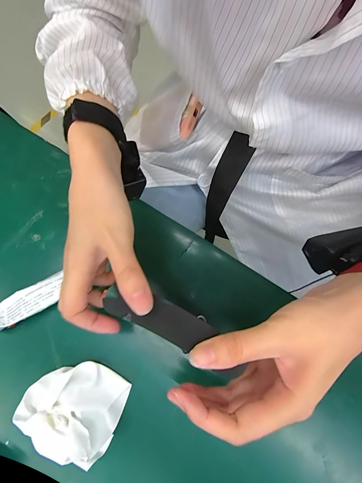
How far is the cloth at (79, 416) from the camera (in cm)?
24.0
